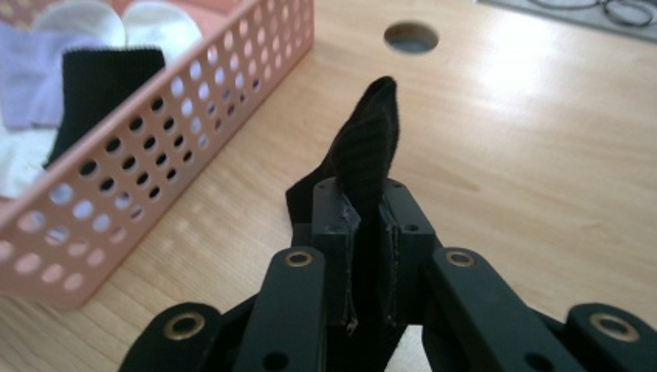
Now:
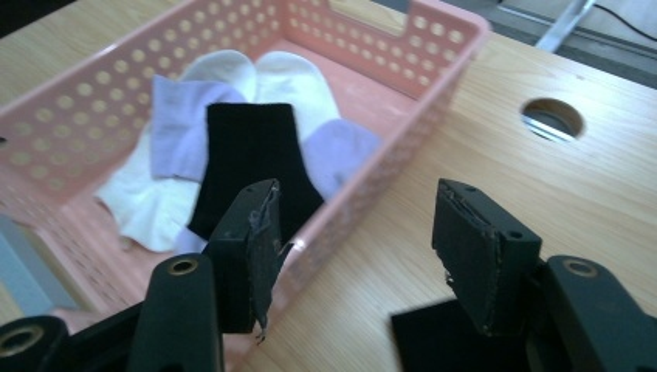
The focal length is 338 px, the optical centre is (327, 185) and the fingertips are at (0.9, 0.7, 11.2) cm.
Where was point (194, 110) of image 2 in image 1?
[51, 60]
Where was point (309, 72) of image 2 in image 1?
[180, 20]
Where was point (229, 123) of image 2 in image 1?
[89, 68]
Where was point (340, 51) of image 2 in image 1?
out of view
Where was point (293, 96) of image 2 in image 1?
[163, 42]
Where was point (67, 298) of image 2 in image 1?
out of view
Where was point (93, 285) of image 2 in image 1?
out of view
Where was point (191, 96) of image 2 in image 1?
[47, 47]
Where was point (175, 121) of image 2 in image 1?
[28, 70]
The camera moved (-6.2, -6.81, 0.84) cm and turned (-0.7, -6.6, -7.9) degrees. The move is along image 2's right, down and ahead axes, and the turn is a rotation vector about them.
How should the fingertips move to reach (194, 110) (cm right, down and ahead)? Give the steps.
In image 1: (51, 60)
Lens distortion: small
Corrected for the turn = (51, 60) rotated by (0.7, 6.6, 7.9) degrees = (127, 34)
Parallax in y = 34 - 110 = -76 px
Pixels from centre = 34 - 185 = -151 px
Depth = (focal length * move down - pixels from centre * move ahead) / parallax = (338 * (-6.81) - (-151) * 0.84) / (-76) = (-2301.78 - (-126.84)) / (-76) = -2174.94 / (-76) = 28.6 cm
Right of the camera ≈ -11.4 cm
Down from the camera ≈ -6.4 cm
Offset = (right, down, depth) - fingertips = (-11.4, -6.4, 28.6) - (0.9, 0.7, 11.2) = (-12.3, -7.1, 17.4) cm
Would closing now pinch that exact spot? no
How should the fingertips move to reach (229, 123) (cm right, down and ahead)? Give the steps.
In image 1: (89, 68)
Lens distortion: small
Corrected for the turn = (89, 68) rotated by (0.7, 6.6, 7.9) degrees = (159, 44)
Parallax in y = 44 - 123 = -79 px
Pixels from centre = 44 - 185 = -141 px
Depth = (focal length * move down - pixels from centre * move ahead) / parallax = (338 * (-6.81) - (-141) * 0.84) / (-79) = (-2301.78 - (-118.44)) / (-79) = -2183.34 / (-79) = 27.6 cm
Right of the camera = (x - centre x) * depth / focal length = (229 - 327) * 27.6 / 338 = -8.0 cm
Down from the camera = (y - centre y) * depth / focal length = (123 - 185) * 27.6 / 338 = -5.1 cm
Offset = (right, down, depth) - fingertips = (-8.0, -5.1, 27.6) - (0.9, 0.7, 11.2) = (-8.9, -5.8, 16.4) cm
Would closing now pinch that exact spot? no
